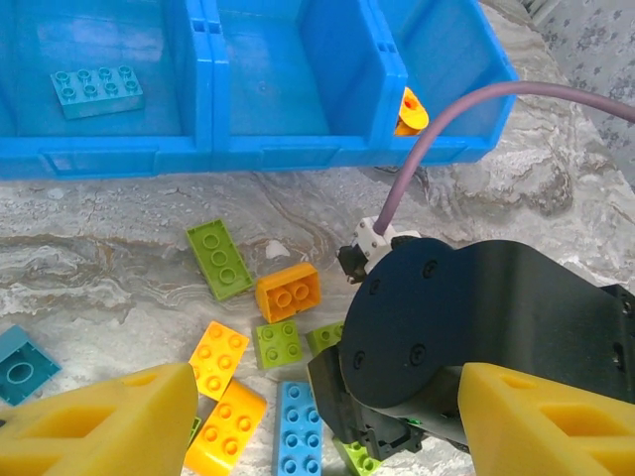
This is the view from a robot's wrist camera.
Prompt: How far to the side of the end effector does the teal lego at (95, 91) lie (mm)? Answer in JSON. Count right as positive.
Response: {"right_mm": -191}

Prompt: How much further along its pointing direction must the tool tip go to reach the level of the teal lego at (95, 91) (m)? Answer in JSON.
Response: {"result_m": 0.268}

